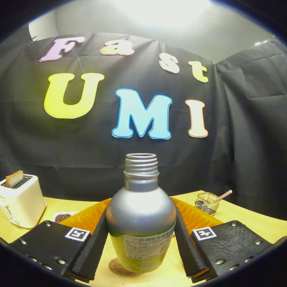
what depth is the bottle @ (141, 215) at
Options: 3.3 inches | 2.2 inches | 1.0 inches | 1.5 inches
3.3 inches
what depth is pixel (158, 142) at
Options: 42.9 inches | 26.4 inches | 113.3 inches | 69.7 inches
26.4 inches
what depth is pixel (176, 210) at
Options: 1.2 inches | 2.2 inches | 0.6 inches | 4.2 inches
4.2 inches
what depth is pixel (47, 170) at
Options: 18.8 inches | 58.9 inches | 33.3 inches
18.8 inches
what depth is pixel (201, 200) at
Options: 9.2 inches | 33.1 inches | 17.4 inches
17.4 inches
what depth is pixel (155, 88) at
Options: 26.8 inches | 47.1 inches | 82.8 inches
26.8 inches
